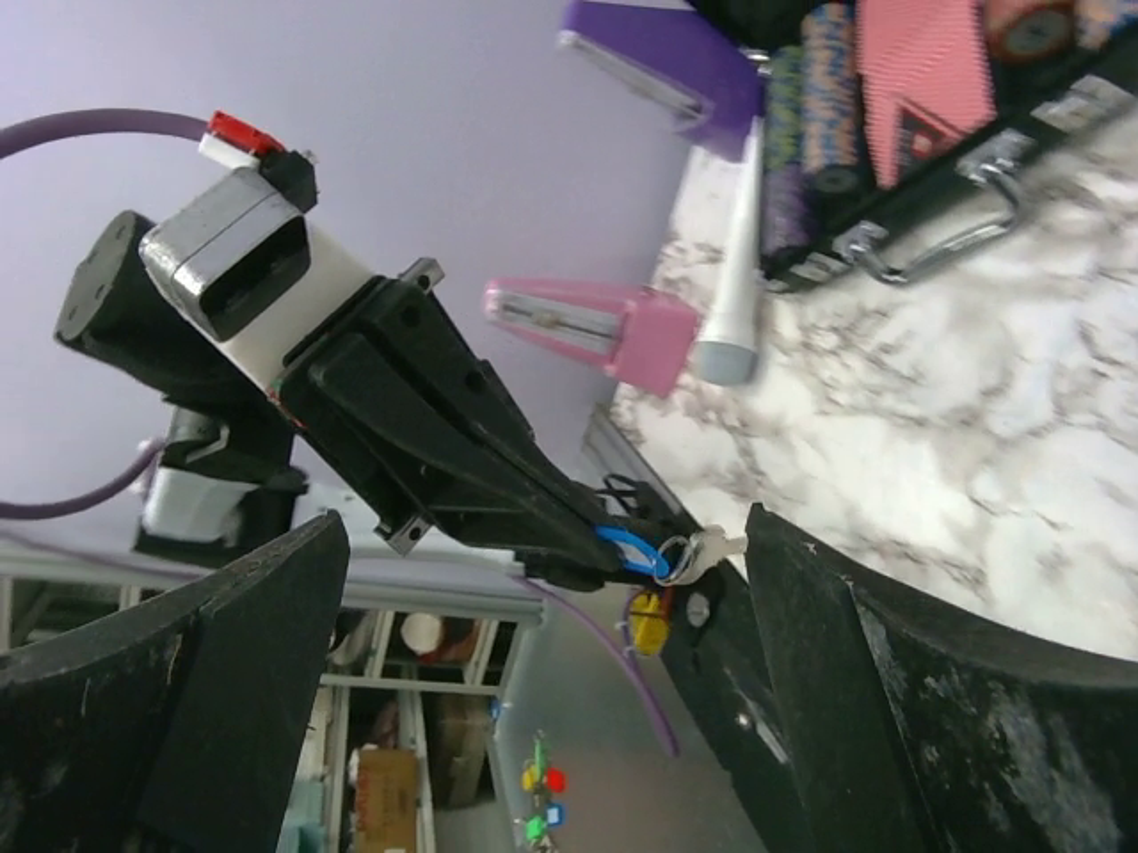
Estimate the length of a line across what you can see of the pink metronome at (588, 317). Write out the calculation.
Actual size: about 8.0 cm
Edge pixels: (572, 359), (601, 284)
Size in the image = sqrt((601 - 572)^2 + (359 - 284)^2) = 80 px
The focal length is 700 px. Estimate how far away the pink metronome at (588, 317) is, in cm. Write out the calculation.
Distance from the camera = focal length * actual size / size in the image = 700 * 8.0 / 80 = 70.0 cm
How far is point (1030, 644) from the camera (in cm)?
7.8
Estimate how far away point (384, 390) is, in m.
0.236
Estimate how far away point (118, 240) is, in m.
0.269
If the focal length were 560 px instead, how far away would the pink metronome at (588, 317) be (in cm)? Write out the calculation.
Distance from the camera = focal length * actual size / size in the image = 560 * 8.0 / 80 = 56.0 cm
